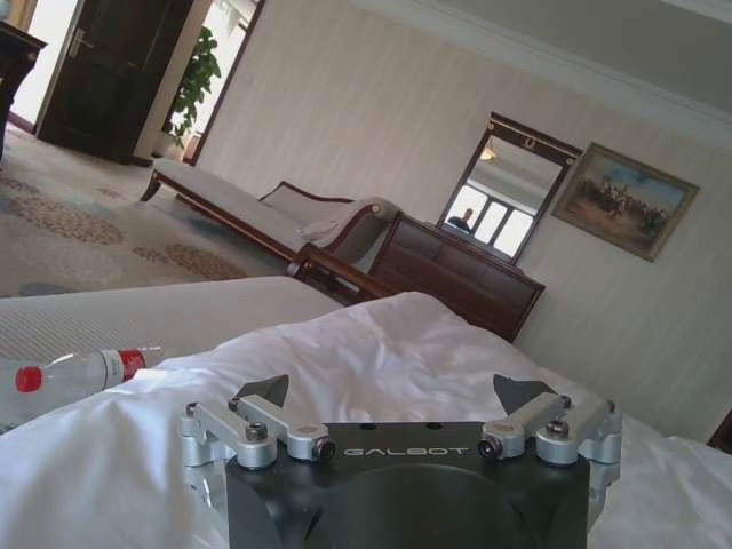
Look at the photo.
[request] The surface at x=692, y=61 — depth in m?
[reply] 2.66m
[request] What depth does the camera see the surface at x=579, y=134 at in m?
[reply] 3.28m
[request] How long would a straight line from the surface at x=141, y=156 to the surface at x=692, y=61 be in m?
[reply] 4.66m
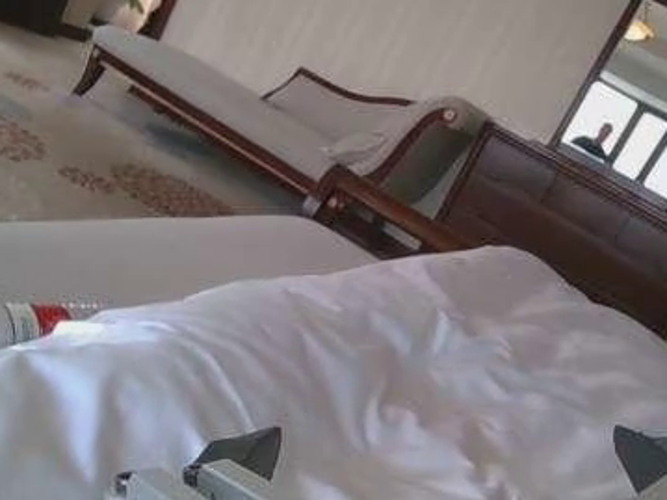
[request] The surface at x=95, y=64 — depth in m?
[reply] 3.65m
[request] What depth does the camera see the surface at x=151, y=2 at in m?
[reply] 5.31m
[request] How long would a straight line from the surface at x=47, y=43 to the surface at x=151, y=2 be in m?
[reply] 1.12m
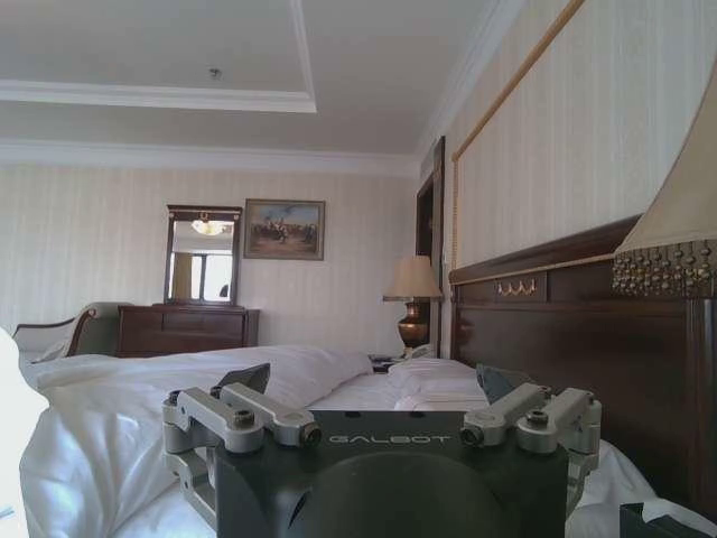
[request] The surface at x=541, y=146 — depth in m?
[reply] 1.59m
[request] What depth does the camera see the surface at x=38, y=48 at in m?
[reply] 2.84m
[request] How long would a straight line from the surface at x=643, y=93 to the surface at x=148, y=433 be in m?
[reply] 1.36m
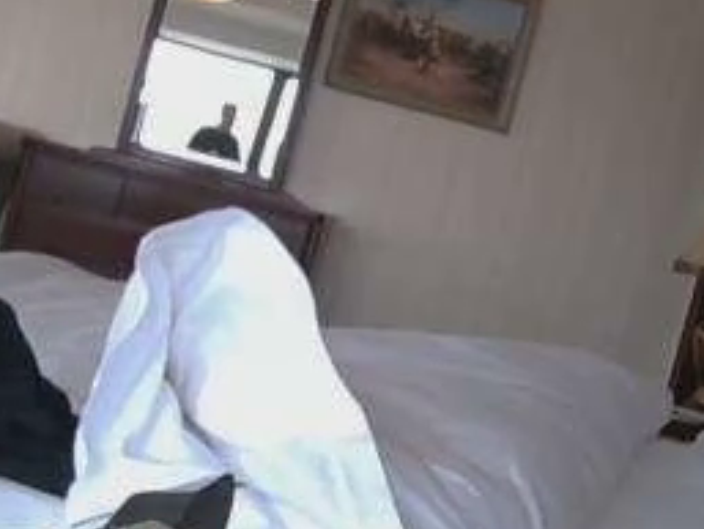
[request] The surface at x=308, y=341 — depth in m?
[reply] 0.97m
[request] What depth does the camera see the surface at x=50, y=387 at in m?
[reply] 1.13m
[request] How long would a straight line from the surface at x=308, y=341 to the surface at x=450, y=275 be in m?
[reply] 3.44m
